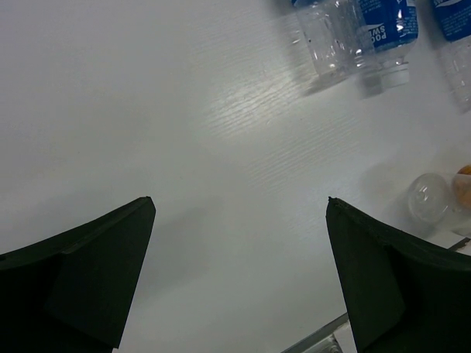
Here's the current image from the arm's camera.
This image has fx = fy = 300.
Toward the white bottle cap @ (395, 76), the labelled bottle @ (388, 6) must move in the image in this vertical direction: down.
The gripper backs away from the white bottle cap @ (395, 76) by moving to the left.
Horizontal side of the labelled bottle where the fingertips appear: left
